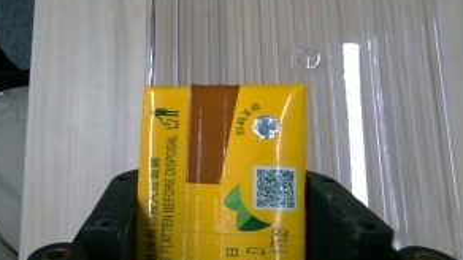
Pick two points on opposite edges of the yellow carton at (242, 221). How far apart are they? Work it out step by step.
Actual size ≈ 3.3 cm
Opposite edges: (138, 221), (305, 221)
Size in pixels = 305 − 138 = 167 px
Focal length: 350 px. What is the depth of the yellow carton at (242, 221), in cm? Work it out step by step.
Distance from the camera = focal length × actual size ÷ size in pixels = 350 × 3.3 ÷ 167 = 6.9 cm
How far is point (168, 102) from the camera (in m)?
0.07
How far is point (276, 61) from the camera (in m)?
0.20
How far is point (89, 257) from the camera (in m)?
0.07
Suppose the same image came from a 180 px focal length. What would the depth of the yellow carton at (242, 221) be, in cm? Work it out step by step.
Distance from the camera = focal length × actual size ÷ size in pixels = 180 × 3.3 ÷ 167 = 3.6 cm
